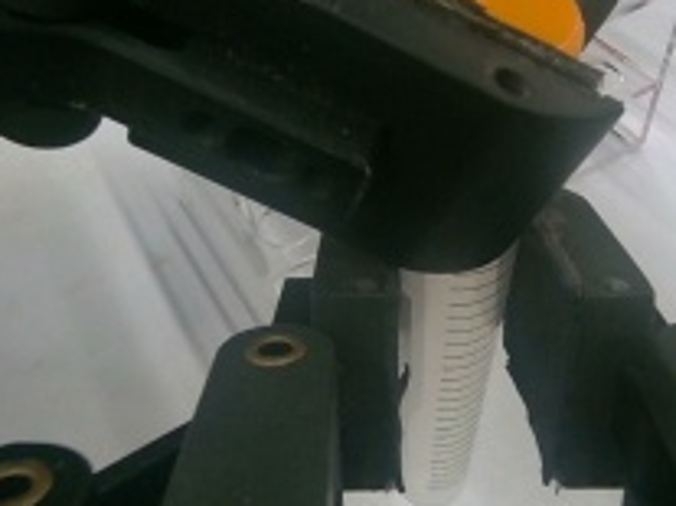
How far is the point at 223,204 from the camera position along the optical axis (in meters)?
0.259

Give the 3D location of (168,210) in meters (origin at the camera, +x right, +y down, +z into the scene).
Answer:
(-0.060, -0.015, 0.259)

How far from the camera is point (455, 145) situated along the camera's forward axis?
0.274 ft

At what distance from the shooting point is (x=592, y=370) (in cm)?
7.7

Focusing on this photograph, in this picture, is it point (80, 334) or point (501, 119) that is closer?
point (501, 119)

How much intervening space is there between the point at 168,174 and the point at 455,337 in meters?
0.199

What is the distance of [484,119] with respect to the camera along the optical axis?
7.6 centimetres

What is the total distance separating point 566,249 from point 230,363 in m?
0.041

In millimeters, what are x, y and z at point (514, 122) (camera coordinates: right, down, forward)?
(18, -14, 72)

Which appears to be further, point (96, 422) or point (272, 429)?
point (96, 422)

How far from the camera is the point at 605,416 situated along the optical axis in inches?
3.09

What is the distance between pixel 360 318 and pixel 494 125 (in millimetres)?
25

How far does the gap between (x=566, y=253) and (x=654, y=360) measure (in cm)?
1.7

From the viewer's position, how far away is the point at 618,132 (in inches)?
10.08

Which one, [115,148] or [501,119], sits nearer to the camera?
[501,119]

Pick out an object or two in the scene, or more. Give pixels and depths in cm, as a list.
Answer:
- tube (452, 380): 10.0 cm

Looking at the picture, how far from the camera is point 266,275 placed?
0.235 meters

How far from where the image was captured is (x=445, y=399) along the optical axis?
0.339 ft
